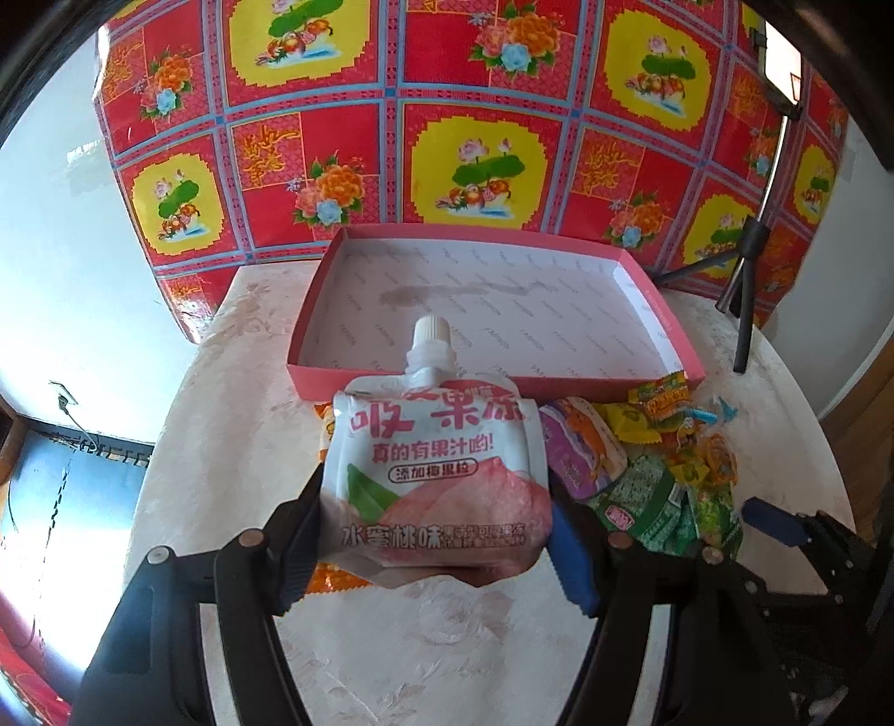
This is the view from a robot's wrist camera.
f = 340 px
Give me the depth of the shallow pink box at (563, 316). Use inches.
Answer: 10.3 inches
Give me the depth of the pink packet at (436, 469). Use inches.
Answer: 4.0 inches
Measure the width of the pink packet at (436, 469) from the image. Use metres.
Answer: 0.070 metres
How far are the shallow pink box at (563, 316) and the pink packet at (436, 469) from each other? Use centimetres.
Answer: 20.9 centimetres
